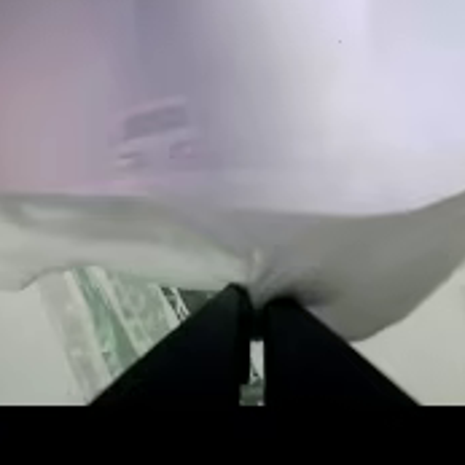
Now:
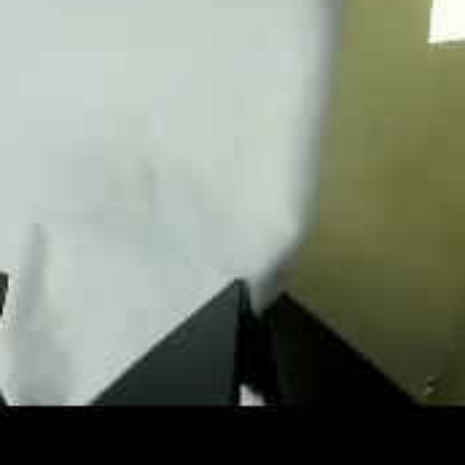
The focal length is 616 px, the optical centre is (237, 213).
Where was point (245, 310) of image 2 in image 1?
on the gripper
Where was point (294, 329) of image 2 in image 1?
on the gripper
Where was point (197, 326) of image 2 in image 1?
on the gripper
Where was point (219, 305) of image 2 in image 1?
on the gripper
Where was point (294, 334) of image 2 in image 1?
on the gripper
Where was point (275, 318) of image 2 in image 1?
on the gripper
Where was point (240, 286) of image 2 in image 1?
on the gripper
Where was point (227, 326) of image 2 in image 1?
on the gripper
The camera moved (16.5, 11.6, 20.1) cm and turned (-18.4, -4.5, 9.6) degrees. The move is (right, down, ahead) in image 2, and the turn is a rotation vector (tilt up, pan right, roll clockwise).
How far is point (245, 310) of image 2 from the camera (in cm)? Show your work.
Match in image 1: it moves with the camera, so can't triangulate
Depth: about 14.6 cm
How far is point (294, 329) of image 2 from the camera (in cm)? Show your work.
Match in image 1: it moves with the camera, so can't triangulate
Depth: about 13.0 cm
